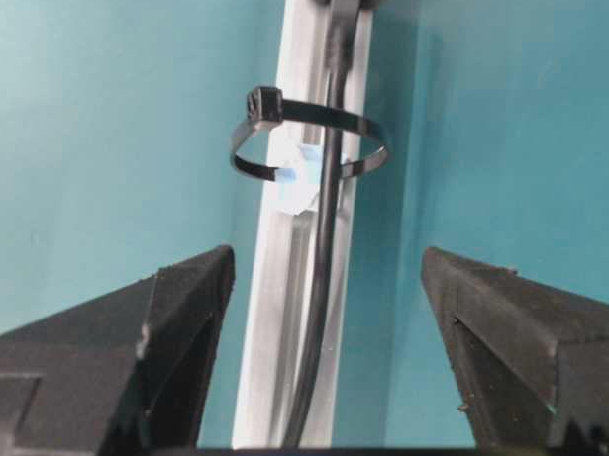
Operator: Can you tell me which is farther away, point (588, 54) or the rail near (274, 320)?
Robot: point (588, 54)
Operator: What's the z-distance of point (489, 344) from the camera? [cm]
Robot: 11.4 cm
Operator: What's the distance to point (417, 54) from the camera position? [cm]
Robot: 24.1 cm
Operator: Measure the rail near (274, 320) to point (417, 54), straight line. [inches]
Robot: 4.5 in
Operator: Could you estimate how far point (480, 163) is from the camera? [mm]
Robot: 235 mm
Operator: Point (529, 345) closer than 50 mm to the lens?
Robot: no
